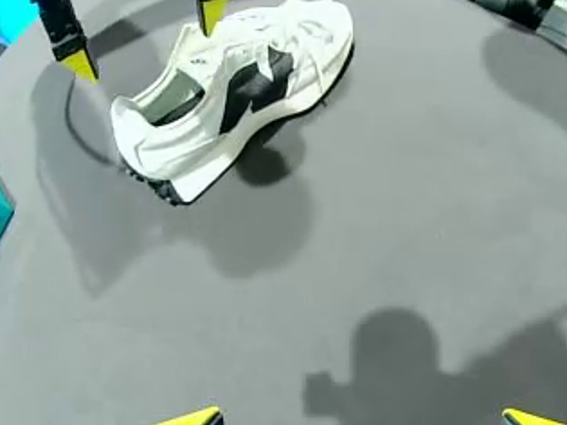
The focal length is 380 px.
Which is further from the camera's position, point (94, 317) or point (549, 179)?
point (94, 317)

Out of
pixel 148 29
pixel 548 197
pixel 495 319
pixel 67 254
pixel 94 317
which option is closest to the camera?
pixel 495 319

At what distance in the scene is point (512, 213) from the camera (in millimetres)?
309

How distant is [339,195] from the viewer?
354mm

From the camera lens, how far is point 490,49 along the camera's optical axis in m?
0.399

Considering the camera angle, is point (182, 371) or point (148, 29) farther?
point (148, 29)

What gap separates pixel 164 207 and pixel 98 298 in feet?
0.392

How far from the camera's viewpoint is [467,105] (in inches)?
14.51

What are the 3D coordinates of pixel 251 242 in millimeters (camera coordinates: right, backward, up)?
(-30, -353, -27)

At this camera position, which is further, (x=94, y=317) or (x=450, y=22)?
(x=450, y=22)

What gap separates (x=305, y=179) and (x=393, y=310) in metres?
0.150

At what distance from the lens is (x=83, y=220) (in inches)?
16.45

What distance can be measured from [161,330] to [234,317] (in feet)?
0.255

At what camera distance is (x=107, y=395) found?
0.325m

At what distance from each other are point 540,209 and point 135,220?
41.4 cm

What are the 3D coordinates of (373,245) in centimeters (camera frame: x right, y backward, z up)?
(7.8, -32.6, -2.9)

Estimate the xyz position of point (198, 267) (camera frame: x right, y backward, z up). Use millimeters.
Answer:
(-82, -355, -49)

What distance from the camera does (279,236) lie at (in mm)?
349

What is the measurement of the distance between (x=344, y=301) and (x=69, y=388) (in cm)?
31.4

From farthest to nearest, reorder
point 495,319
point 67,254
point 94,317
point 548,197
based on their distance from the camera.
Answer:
point 67,254, point 94,317, point 548,197, point 495,319

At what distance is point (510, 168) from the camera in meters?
0.328

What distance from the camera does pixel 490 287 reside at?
0.287 meters

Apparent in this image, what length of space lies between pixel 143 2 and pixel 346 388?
72.3 centimetres
